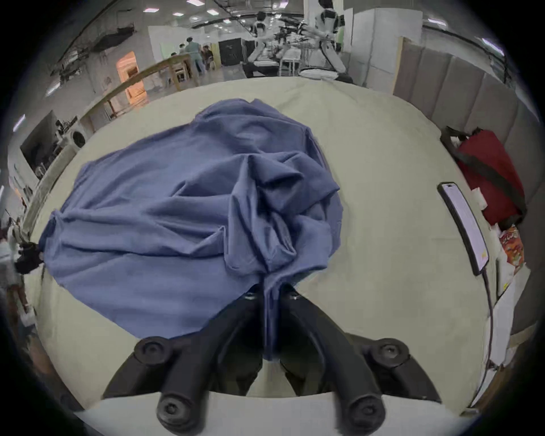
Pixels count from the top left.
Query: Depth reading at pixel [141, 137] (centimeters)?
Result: 27.2 cm
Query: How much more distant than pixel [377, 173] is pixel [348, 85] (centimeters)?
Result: 31.6 cm
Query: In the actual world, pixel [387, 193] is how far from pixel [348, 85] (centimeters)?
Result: 66.7 cm
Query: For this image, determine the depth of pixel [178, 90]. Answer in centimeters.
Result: 108.3 cm
